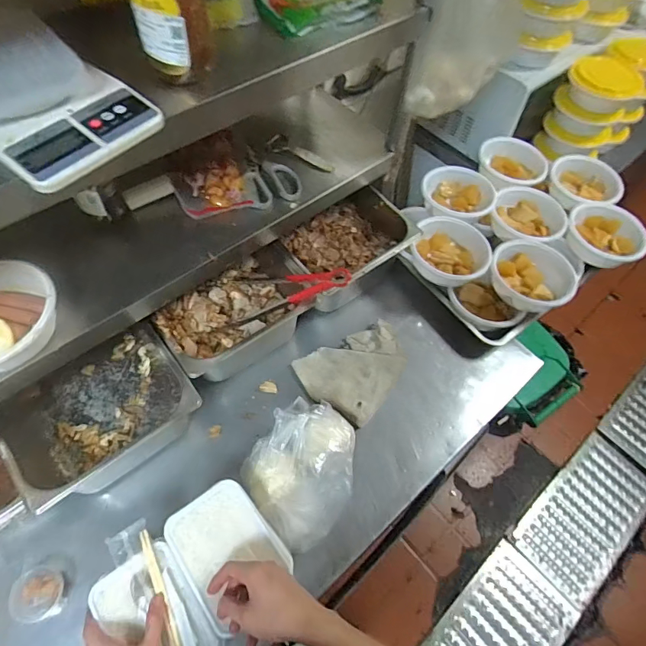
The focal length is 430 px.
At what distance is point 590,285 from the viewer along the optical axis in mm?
1954

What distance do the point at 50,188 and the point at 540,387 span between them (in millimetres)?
1309

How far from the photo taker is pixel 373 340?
2.879ft

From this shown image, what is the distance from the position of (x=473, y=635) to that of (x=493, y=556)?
0.820 ft

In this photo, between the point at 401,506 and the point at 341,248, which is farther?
the point at 341,248

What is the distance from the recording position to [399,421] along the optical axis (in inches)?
32.90

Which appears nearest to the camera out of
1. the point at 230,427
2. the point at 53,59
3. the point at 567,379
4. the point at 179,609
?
the point at 53,59

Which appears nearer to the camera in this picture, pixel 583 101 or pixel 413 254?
pixel 413 254

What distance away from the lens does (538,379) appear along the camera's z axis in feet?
4.283

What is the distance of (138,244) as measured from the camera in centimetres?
71.4

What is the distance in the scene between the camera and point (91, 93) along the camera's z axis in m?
0.459

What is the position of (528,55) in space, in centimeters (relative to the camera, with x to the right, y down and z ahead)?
(51.0, -66.3, 106.6)

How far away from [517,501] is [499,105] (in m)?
1.318

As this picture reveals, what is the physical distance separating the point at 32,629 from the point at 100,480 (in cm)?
21.3

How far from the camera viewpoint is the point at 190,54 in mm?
481

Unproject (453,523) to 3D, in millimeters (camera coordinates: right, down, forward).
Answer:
(448, 686, 1473)

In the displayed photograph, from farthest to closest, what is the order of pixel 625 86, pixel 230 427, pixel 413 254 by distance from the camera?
pixel 625 86 > pixel 413 254 > pixel 230 427

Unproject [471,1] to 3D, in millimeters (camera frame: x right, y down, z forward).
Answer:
(232, -503, 673)

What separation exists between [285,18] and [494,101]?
76.7 centimetres

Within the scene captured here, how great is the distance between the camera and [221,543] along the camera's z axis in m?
0.583

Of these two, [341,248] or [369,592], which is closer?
[341,248]

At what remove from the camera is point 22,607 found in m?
0.624

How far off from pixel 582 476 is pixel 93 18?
198.8 cm
